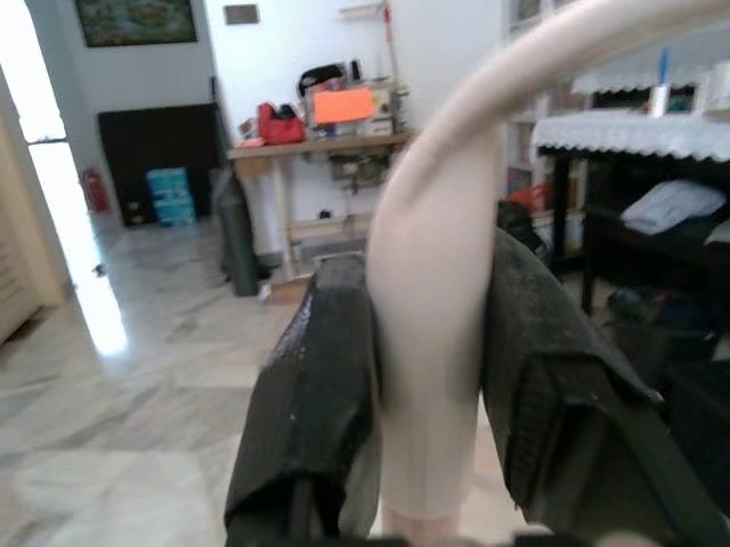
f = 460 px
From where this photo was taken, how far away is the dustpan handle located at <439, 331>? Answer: 7.5 cm.
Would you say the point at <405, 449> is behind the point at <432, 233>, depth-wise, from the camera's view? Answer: Yes.
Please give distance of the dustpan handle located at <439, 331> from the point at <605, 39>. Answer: 5.9 cm.
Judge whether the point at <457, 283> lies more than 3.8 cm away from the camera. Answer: Yes.
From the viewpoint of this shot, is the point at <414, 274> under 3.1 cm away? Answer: No.
